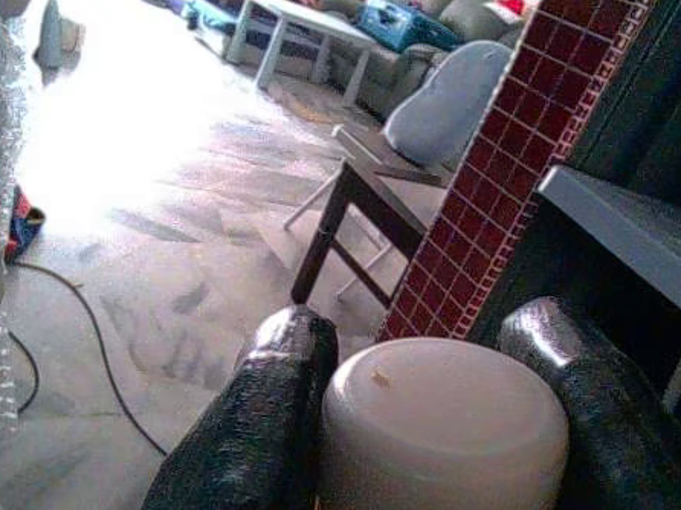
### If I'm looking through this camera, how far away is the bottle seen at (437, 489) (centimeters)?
6.2

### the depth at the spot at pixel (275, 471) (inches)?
2.3

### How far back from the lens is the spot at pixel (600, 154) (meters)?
0.781

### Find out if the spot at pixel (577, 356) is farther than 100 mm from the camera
No.

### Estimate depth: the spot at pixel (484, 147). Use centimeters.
87.6

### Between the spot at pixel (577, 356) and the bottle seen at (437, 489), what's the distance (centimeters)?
2.7

